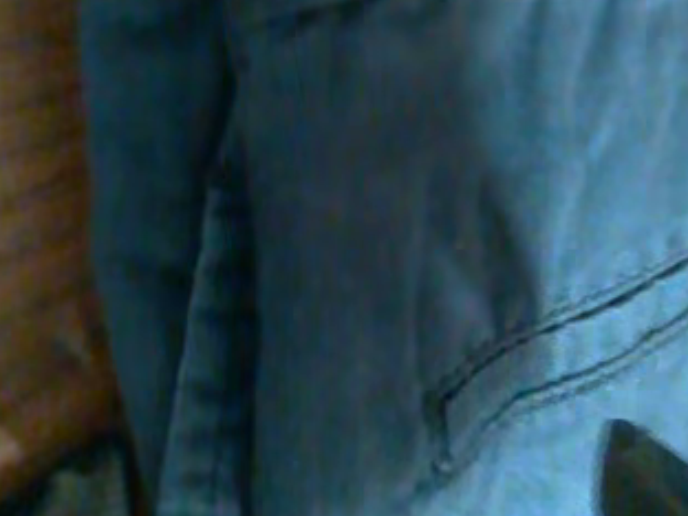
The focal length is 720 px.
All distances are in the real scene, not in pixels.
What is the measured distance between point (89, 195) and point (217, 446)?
0.123 ft

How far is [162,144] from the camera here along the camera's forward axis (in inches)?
3.55

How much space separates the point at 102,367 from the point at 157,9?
4.9cm

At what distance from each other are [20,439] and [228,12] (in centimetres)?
6.1

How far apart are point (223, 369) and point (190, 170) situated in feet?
0.085

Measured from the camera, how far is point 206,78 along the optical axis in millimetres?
90

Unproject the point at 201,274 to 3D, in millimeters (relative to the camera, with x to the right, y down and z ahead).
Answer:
(-18, 2, 92)

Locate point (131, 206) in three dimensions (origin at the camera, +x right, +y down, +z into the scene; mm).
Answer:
(-27, -7, 90)

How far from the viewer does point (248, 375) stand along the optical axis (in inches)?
3.71

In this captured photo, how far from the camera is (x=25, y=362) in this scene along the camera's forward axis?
94 millimetres

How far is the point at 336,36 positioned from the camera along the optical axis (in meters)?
0.095

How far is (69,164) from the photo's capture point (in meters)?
0.094

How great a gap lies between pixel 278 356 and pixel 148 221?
2.4 centimetres

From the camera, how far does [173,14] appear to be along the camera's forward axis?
89 mm

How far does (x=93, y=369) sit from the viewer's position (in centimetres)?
10.0

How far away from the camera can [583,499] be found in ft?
0.421

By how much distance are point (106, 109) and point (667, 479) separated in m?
0.077

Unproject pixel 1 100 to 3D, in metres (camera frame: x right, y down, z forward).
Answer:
(-0.042, -0.020, 0.088)
